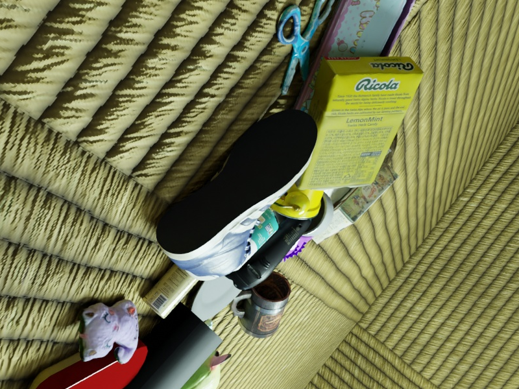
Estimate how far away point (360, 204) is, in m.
1.087
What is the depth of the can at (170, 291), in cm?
76.8
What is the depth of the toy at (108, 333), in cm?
68.9
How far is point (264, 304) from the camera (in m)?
1.049
